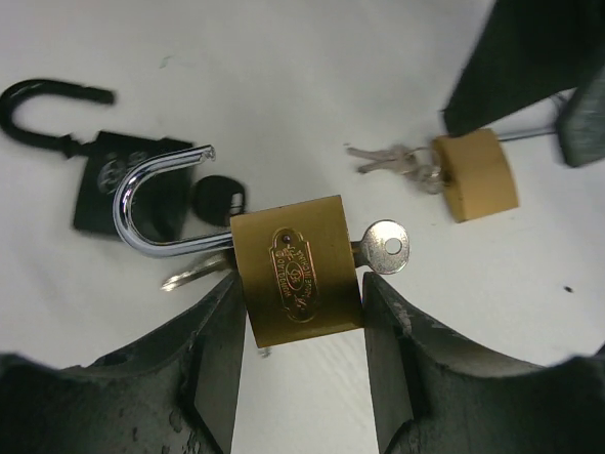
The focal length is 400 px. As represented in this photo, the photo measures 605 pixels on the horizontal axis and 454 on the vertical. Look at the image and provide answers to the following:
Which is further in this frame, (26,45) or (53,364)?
(26,45)

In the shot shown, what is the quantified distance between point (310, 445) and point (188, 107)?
0.651 ft

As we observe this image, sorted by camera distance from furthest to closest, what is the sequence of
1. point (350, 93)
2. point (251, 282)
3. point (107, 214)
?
point (350, 93), point (107, 214), point (251, 282)

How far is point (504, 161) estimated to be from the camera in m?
0.256

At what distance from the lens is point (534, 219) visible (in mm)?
272

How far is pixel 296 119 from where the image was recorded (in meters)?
0.246

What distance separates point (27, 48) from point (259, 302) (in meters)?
0.200

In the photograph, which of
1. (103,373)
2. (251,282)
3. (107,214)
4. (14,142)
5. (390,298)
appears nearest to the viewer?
(103,373)

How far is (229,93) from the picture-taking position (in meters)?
0.240

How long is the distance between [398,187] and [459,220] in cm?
4.4

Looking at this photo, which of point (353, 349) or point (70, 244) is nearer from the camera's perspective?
point (70, 244)

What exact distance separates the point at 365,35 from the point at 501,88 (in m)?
0.134

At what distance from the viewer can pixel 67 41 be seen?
223mm

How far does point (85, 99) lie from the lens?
8.61 inches

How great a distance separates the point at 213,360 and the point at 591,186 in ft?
1.033

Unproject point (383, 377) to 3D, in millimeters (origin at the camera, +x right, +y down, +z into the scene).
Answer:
(22, 40, 106)

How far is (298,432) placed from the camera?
208 mm

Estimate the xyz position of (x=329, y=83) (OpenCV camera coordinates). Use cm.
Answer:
(1.7, -9.2, 25.7)

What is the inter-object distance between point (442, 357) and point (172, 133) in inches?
7.80

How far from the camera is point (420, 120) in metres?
0.268

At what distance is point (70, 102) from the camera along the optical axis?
21.6cm

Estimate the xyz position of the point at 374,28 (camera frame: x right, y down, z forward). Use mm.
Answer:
(50, -138, 275)

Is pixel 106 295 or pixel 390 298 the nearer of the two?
pixel 390 298
